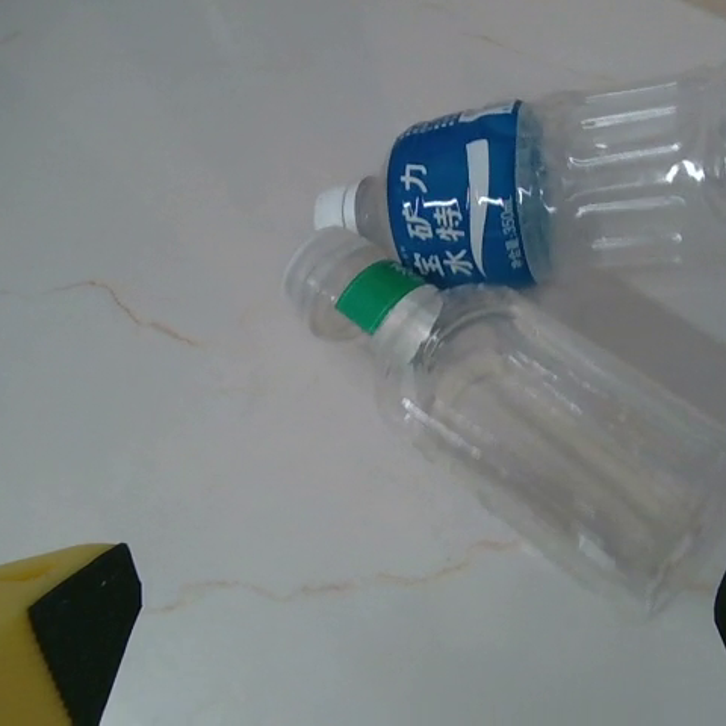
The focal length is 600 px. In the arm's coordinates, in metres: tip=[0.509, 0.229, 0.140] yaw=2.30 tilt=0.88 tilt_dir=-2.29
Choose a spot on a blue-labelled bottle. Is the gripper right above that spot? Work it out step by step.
Blue-labelled bottle: at (515, 192)
Going straight down, the gripper lands at: (474, 597)
Gap right in the image ~ 0.021 m
Gap up in the image ~ 0.121 m
Image right, in the arm's axes = (cos(yaw), sin(yaw)) = (cos(2.30), sin(2.30)) = (-0.666, 0.746)
Image up, in the arm's axes = (-sin(yaw), cos(yaw)) = (-0.746, -0.666)
Move = gap right * image right + gap up * image up = 0.021 * (-0.666, 0.746) + 0.121 * (-0.746, -0.666) = (-0.104, -0.065) m
Goal = tip + move = (0.509, 0.229) + (-0.104, -0.065) = (0.405, 0.164) m
Length of the move = sqrt((-0.104)**2 + (-0.065)**2) = 0.123 m
Lined up (within 0.02 m)? 0.123 >= 0.02, so no
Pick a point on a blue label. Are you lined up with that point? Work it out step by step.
Blue label: at (454, 215)
Going straight down, the gripper lands at: (474, 597)
Gap right in the image ~ 0.000 m
Gap up in the image ~ 0.119 m
Image right, in the arm's axes = (cos(yaw), sin(yaw)) = (cos(2.30), sin(2.30)) = (-0.666, 0.746)
Image up, in the arm's axes = (-sin(yaw), cos(yaw)) = (-0.746, -0.666)
Move = gap right * image right + gap up * image up = 0.000 * (-0.666, 0.746) + 0.119 * (-0.746, -0.666) = (-0.089, -0.079) m
Goal = tip + move = (0.509, 0.229) + (-0.089, -0.079) = (0.420, 0.150) m
Length of the move = sqrt((-0.089)**2 + (-0.079)**2) = 0.119 m
Lined up (within 0.02 m)? 0.119 >= 0.02, so no
